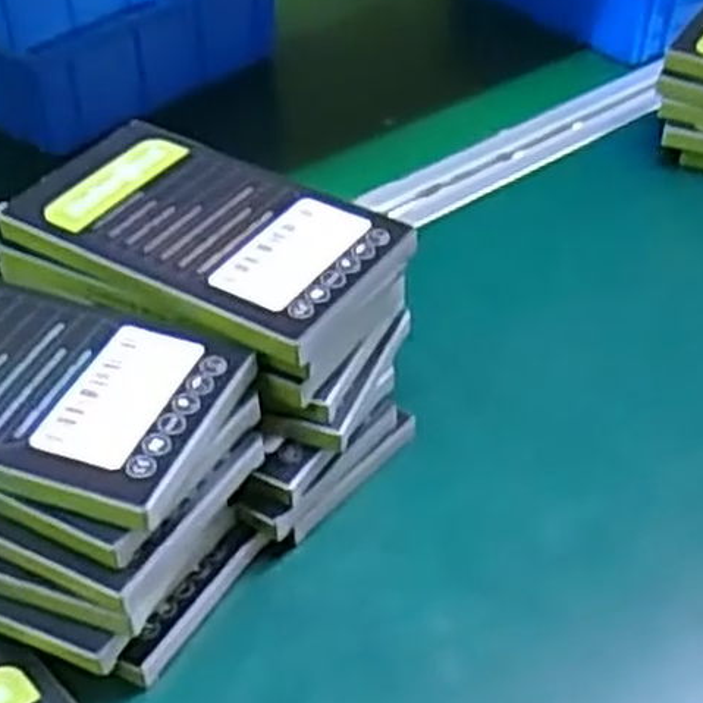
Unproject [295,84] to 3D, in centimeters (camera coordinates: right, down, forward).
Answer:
(-4.1, -20.2, 85.1)

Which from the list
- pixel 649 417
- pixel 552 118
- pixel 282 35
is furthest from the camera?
pixel 282 35

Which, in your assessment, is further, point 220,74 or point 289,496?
point 220,74

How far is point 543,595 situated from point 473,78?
523 millimetres

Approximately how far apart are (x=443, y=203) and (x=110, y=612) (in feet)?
1.081

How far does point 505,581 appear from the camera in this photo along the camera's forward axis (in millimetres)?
409

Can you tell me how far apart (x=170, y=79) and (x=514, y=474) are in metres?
0.342

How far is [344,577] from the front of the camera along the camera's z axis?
16.14 inches

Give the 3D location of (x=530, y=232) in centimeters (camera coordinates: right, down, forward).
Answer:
(9.6, -6.4, 58.6)

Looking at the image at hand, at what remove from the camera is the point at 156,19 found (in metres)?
0.640

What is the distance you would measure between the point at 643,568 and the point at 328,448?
0.433ft

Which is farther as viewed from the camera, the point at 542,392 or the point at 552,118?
the point at 552,118

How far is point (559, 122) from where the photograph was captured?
26.18 inches

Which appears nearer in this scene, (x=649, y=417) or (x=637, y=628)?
(x=637, y=628)

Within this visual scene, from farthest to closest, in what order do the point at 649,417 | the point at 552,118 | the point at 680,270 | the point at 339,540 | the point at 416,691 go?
the point at 552,118, the point at 680,270, the point at 649,417, the point at 339,540, the point at 416,691

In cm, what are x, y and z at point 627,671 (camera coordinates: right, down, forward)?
(9.7, 11.3, 37.6)

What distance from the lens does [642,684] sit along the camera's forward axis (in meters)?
0.371

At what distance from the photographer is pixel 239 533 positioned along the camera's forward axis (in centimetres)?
40.6

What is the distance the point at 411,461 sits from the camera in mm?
451

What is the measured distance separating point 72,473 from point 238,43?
1.363 ft

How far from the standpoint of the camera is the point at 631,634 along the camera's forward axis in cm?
38.8

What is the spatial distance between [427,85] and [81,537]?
59.0 cm

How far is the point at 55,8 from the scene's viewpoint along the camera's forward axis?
721 mm
